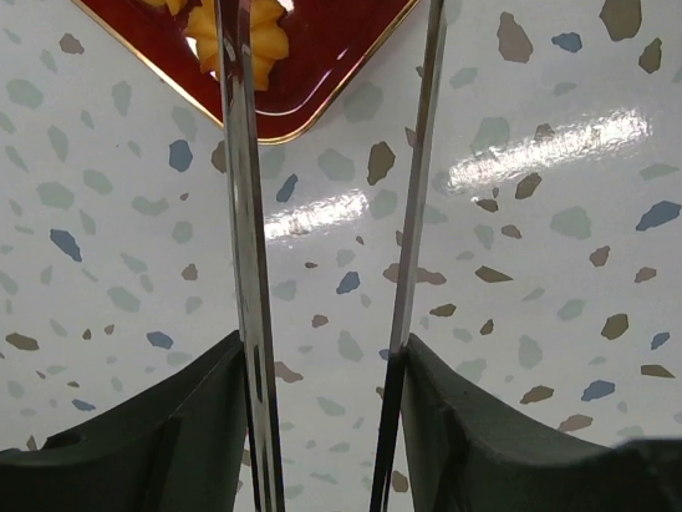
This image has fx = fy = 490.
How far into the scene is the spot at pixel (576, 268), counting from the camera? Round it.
9 inches

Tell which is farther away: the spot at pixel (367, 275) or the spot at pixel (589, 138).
the spot at pixel (367, 275)

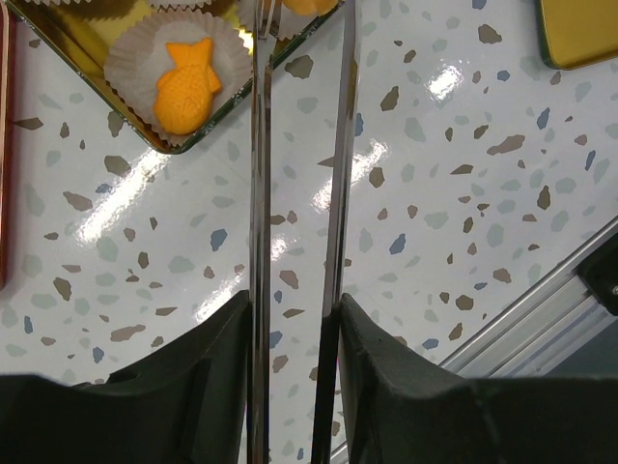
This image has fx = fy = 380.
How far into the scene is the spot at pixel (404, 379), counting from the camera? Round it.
3 inches

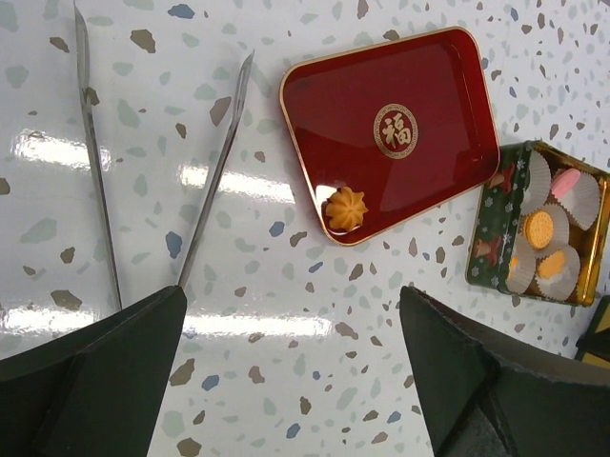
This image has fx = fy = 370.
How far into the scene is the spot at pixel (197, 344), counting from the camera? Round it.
12 inches

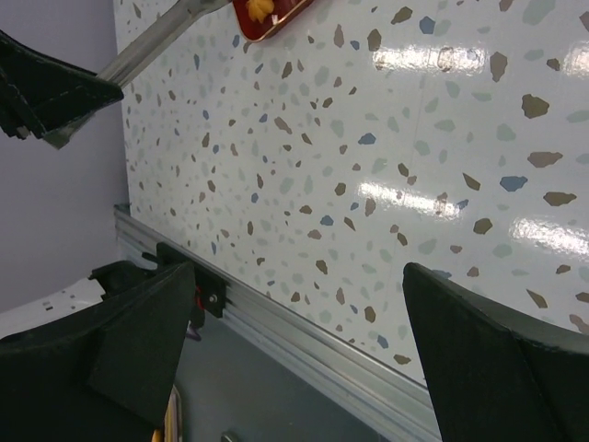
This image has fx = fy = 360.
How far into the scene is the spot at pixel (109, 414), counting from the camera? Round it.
3 inches

